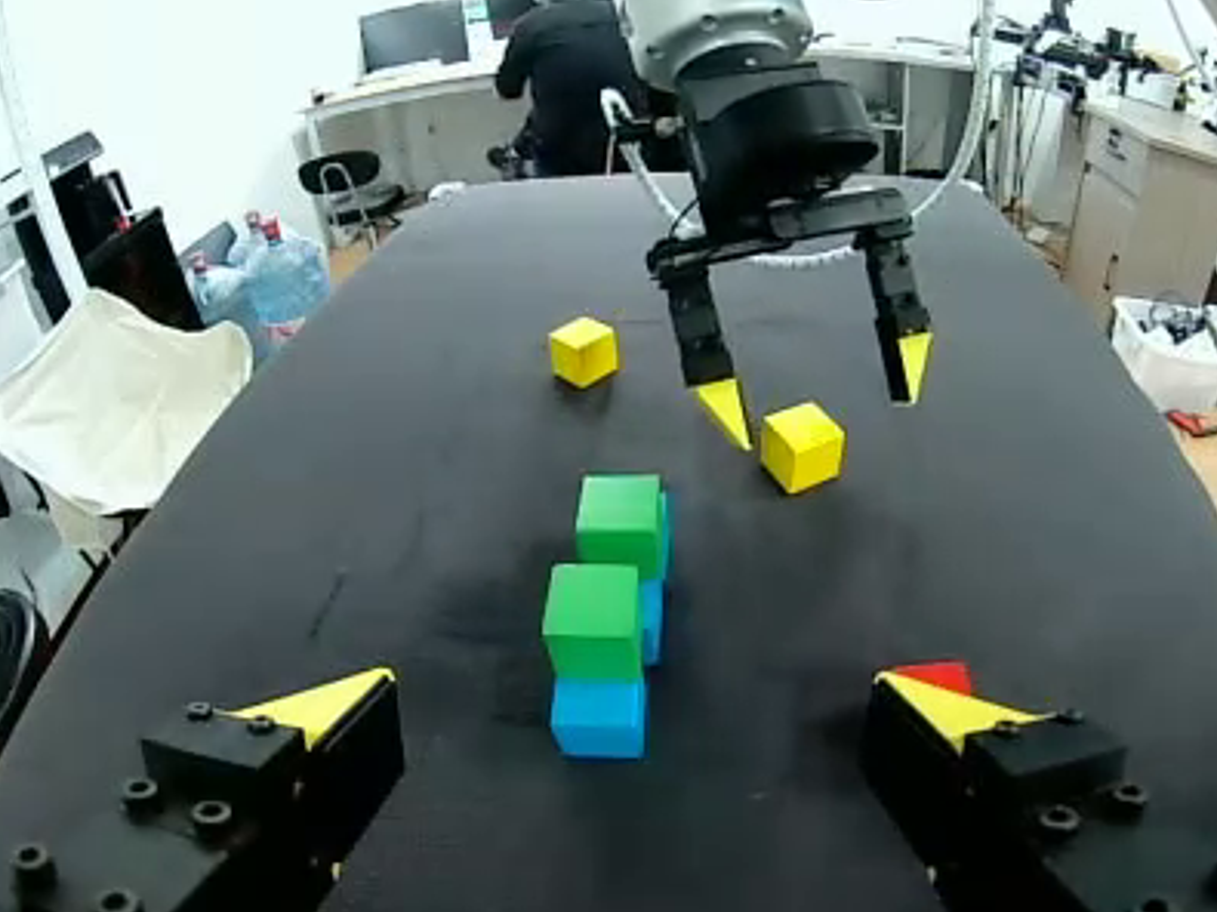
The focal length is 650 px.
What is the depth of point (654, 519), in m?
0.24
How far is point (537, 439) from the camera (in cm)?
37.7
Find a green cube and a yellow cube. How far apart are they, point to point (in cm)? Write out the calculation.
Green cube: at (590, 630), depth ≈ 20.6 cm
Yellow cube: at (802, 448), depth ≈ 30.7 cm
Gap across the image ≈ 11.3 cm
Depth gap = 30.7 − 20.6 = 10.1 cm
Total distance = √(gap across the image² + depth gap²) = √(11.3² + 10.1²) = 15.2 cm
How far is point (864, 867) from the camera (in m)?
0.18
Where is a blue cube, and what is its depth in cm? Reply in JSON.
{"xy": [596, 716], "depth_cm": 21.0}
